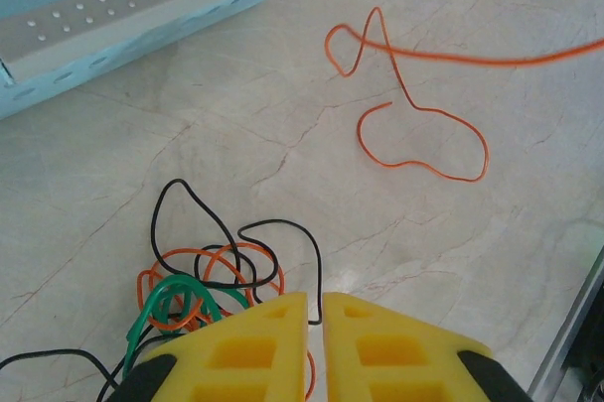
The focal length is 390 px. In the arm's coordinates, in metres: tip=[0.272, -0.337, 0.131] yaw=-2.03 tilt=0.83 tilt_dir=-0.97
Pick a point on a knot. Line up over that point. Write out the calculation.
Knot: at (200, 294)
Where the gripper would land: (211, 288)
Gap right in the image ~ -0.008 m
Gap up in the image ~ -0.002 m
Image right, in the arm's axes = (cos(yaw), sin(yaw)) = (cos(-2.03), sin(-2.03)) = (-0.443, -0.896)
Image up, in the arm's axes = (-sin(yaw), cos(yaw)) = (0.896, -0.443)
Move = gap right * image right + gap up * image up = -0.008 * (-0.443, -0.896) + (-0.002) * (0.896, -0.443) = (0.002, 0.008) m
Target = tip + move = (0.272, -0.337) + (0.002, 0.008) = (0.274, -0.329) m
Distance to move = sqrt(0.002**2 + 0.008**2) = 0.008 m
Lined up already (within 0.02 m)? 0.008 < 0.02, so yes
